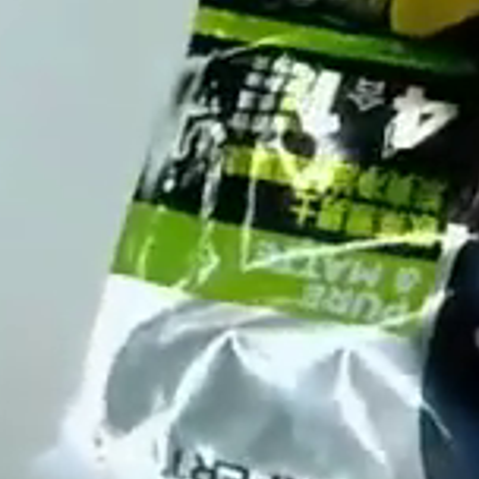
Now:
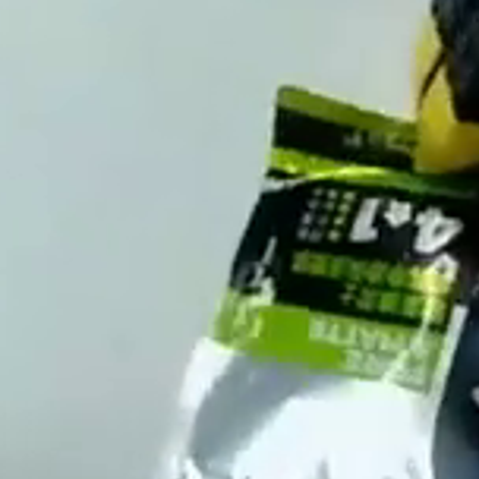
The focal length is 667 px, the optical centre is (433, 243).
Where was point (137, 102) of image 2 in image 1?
[65, 3]
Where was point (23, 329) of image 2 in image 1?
out of view
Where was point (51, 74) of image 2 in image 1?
out of view
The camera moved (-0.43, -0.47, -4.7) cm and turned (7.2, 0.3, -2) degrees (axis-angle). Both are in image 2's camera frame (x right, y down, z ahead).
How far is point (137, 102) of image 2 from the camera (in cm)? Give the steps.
Same point in image 1: (65, 3)
Lens distortion: too large to triangulate
Depth ~ 25.2 cm
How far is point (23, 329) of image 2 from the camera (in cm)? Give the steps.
Same point in image 1: out of view, so can't triangulate
Depth ~ 21.3 cm
